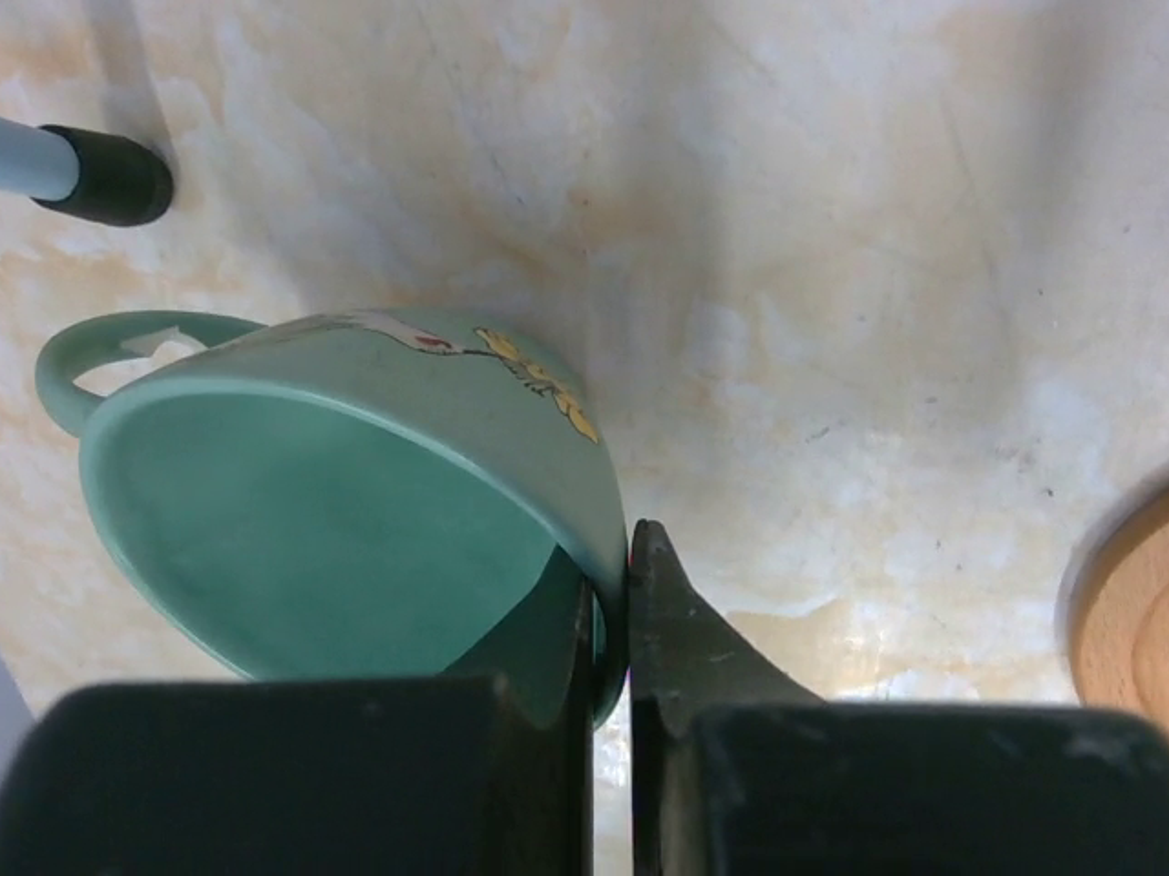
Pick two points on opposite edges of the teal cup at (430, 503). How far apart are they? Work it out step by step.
True size ~ 8.4 cm
Edges: (80, 462), (626, 527)
Size in the image = sqrt((626 - 80)**2 + (527 - 462)**2) = 550 px
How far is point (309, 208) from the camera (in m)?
0.174
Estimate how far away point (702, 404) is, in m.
0.165
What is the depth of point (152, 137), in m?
0.178
